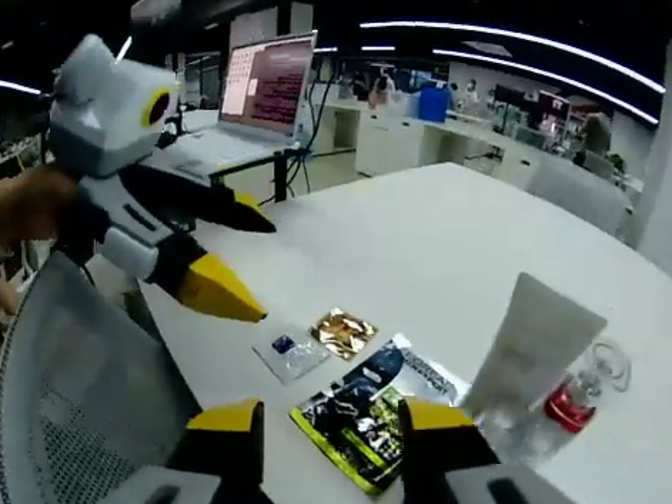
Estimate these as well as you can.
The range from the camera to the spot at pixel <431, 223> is 62 centimetres.
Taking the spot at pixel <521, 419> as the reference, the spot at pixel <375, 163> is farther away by 289 centimetres.
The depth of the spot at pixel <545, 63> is 365 centimetres.
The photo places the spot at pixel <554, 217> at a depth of 77 centimetres.
